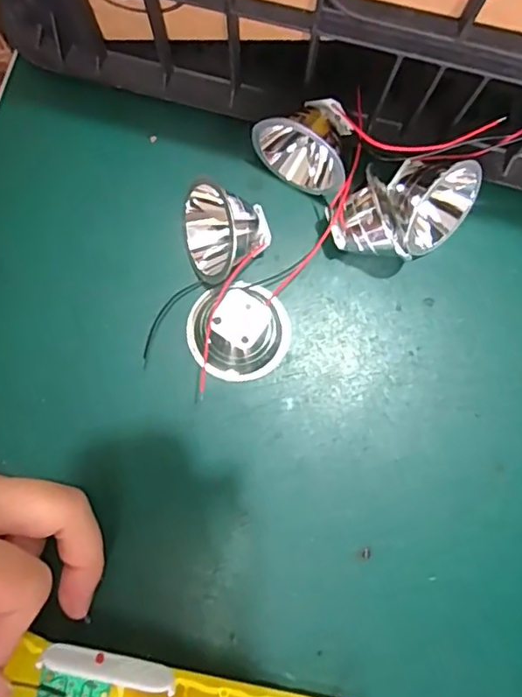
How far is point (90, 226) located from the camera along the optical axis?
0.267 meters

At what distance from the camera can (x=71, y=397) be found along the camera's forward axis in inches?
9.86

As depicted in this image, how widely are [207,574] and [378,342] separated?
0.126 meters

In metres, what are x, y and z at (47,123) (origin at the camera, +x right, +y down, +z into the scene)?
(-0.102, -0.109, 0.264)

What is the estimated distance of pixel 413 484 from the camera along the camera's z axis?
25.4 centimetres

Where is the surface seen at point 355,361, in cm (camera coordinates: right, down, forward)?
(4.3, 0.5, 25.8)

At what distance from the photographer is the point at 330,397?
256 mm

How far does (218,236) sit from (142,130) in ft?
0.220

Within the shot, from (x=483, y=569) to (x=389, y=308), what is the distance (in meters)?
0.119

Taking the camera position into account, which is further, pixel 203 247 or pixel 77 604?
pixel 203 247

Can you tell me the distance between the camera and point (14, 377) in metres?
0.252

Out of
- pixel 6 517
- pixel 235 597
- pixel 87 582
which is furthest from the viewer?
pixel 235 597

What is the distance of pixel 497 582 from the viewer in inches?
9.80

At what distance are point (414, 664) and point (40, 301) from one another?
0.227 meters

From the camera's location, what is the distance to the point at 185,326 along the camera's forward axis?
0.255m

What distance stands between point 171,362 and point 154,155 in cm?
10.0

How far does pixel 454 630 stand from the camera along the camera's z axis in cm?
24.7

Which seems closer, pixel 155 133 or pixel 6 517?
pixel 6 517

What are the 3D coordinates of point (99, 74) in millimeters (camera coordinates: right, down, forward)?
(-76, -129, 257)

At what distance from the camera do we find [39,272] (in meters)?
0.264

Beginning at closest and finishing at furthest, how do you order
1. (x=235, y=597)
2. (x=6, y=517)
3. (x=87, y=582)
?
1. (x=6, y=517)
2. (x=87, y=582)
3. (x=235, y=597)

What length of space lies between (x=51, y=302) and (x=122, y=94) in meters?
0.104

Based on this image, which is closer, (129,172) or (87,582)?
(87,582)
